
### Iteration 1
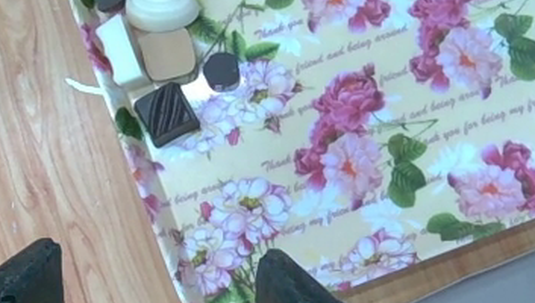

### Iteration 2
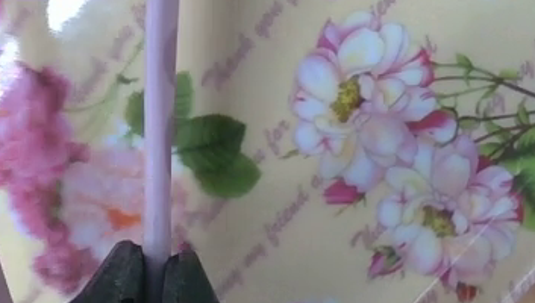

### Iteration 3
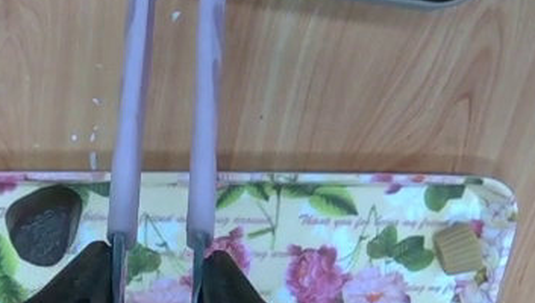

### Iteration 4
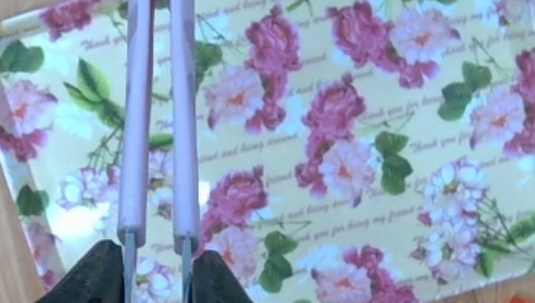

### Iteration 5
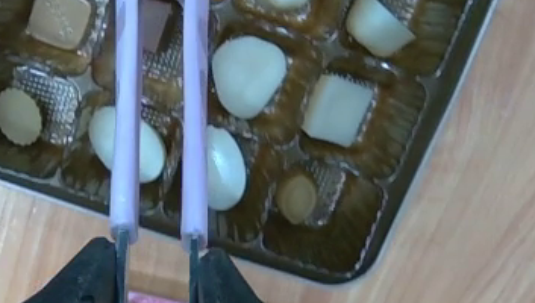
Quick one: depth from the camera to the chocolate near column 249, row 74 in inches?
11 inches.
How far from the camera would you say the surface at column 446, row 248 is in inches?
13 inches.
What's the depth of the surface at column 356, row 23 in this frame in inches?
11 inches.
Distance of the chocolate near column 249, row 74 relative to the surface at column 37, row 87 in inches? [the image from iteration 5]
4 inches.
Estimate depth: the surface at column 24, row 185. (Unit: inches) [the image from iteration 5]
10 inches.
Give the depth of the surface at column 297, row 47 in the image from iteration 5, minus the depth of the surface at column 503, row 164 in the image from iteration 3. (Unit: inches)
-2 inches.
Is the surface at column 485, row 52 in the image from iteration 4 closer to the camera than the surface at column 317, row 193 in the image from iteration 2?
No.
